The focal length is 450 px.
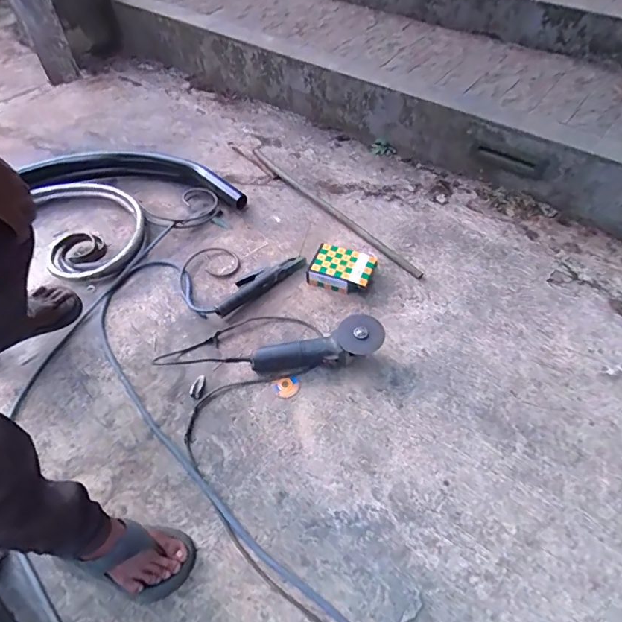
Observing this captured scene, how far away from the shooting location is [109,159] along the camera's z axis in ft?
5.35

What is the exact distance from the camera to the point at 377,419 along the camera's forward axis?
97.1 centimetres

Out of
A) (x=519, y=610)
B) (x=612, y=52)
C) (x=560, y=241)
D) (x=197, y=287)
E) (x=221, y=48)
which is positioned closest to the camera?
(x=519, y=610)

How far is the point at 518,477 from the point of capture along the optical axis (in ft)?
2.93

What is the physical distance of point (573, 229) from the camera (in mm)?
1377

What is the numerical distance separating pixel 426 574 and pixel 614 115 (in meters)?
1.50

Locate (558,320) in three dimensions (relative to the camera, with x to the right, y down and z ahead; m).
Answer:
(0.623, 0.024, 1.139)

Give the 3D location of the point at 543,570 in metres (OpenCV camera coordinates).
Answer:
(0.403, 0.450, 0.794)

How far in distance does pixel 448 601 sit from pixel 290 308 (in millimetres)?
691

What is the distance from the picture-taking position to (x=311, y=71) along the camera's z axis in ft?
5.35

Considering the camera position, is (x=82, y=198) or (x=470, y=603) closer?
(x=470, y=603)

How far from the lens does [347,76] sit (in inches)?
61.62

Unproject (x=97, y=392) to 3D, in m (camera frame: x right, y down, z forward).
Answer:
(-0.481, 0.184, 1.027)

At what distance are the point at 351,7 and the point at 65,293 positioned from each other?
1.65 metres

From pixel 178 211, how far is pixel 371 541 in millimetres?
1075

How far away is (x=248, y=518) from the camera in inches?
33.47

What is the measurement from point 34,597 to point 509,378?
1.01 m

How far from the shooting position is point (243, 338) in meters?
1.10

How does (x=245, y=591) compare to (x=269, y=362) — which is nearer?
(x=245, y=591)

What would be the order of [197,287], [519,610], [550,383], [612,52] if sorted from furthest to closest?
[612,52] → [197,287] → [550,383] → [519,610]

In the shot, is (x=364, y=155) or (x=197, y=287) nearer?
(x=197, y=287)

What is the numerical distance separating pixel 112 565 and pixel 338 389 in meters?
0.53

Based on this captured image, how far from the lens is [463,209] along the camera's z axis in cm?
142.1
